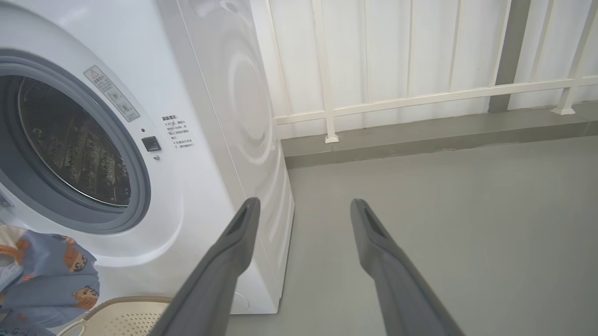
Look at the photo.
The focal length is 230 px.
I'd like the distance from the camera to the spot at pixel [443, 157]. Answer in centimetres. A rough figure will do. Just the number. 94
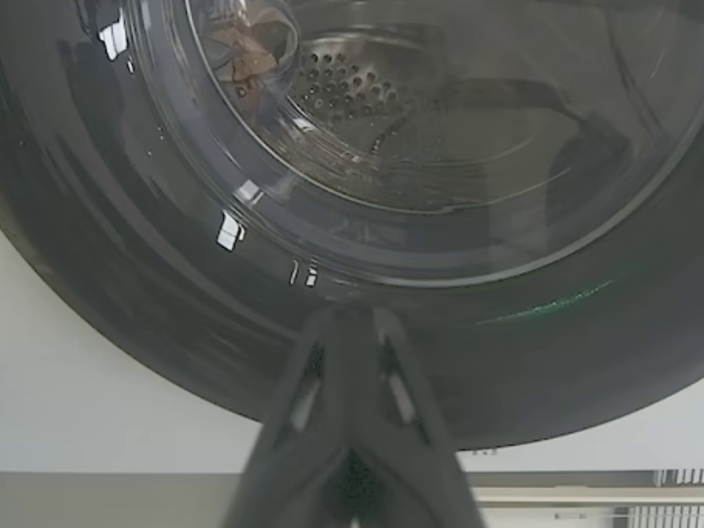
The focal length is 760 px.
I'd like the distance from the camera to the spot at pixel [109, 183]. Answer in centimetres. A rough figure will do. Just the number. 37
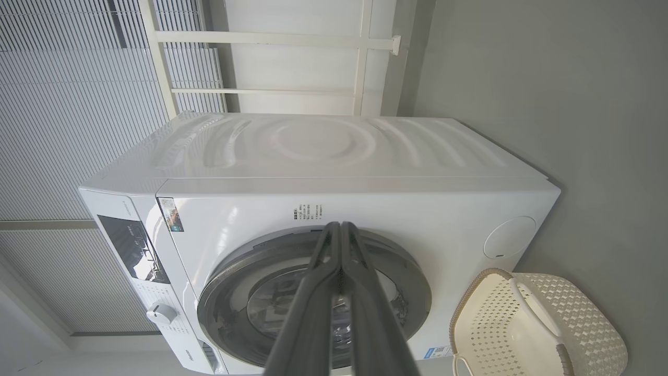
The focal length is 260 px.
I'd like the distance from the camera to the spot at pixel [408, 44]. Answer in centimetres. A rough figure will do. Just the number. 91
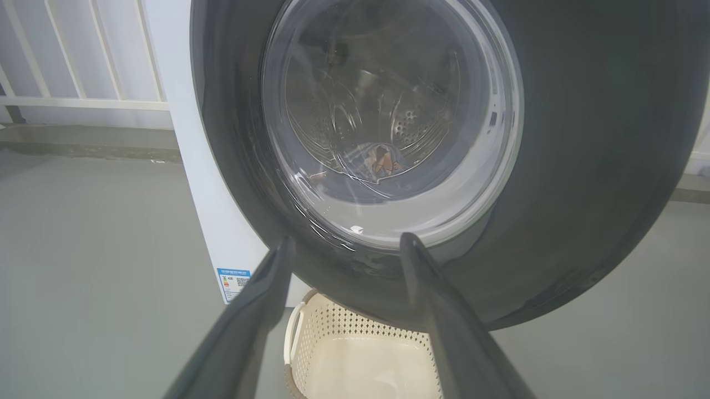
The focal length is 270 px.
I'd like the distance from the camera to the spot at pixel [109, 36]. Answer in centimetres. A rough figure will do. Just the number. 93
